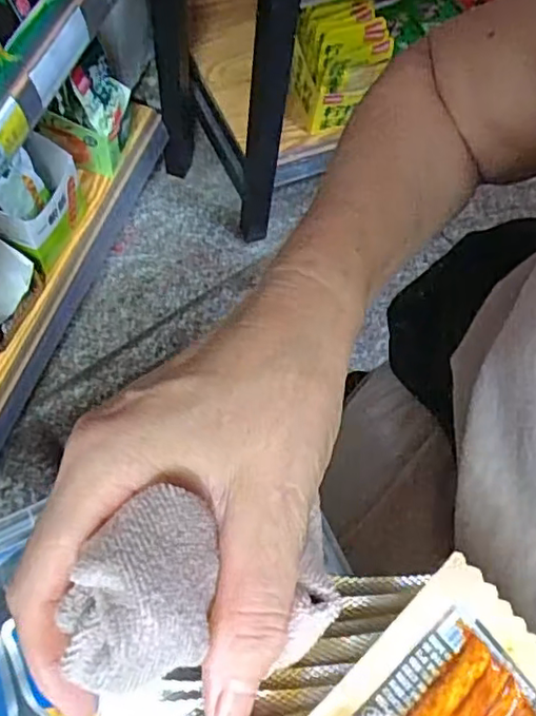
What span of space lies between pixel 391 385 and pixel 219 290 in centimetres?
53.6

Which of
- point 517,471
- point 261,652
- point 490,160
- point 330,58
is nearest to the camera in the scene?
point 261,652

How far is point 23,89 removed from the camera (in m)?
0.514

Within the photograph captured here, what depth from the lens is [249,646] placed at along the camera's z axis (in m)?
0.171

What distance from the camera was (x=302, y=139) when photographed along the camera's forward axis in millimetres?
861

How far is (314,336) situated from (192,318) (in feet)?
2.222

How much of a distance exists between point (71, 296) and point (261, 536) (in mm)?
754

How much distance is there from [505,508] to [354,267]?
0.361 ft

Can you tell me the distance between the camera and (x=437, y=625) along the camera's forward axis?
182 millimetres

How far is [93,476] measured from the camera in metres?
0.178

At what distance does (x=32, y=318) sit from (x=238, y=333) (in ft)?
1.959

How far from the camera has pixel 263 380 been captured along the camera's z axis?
187 mm

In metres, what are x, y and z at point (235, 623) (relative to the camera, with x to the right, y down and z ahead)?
(-0.009, 0.069, 0.172)

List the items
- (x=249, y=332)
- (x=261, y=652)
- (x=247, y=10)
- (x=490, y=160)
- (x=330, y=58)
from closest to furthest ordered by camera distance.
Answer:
(x=261, y=652)
(x=249, y=332)
(x=490, y=160)
(x=330, y=58)
(x=247, y=10)

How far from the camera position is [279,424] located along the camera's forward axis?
185mm

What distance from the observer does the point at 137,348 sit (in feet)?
2.779

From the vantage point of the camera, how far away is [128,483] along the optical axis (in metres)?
0.179

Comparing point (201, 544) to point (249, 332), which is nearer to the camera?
point (201, 544)

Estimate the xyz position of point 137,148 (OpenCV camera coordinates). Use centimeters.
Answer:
(-18.4, -29.6, 89.5)

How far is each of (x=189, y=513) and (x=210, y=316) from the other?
70.6 cm

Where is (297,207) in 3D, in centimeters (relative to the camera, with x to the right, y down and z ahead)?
(4.3, -22.3, 95.2)

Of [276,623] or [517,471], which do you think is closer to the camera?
[276,623]

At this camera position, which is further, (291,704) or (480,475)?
(480,475)
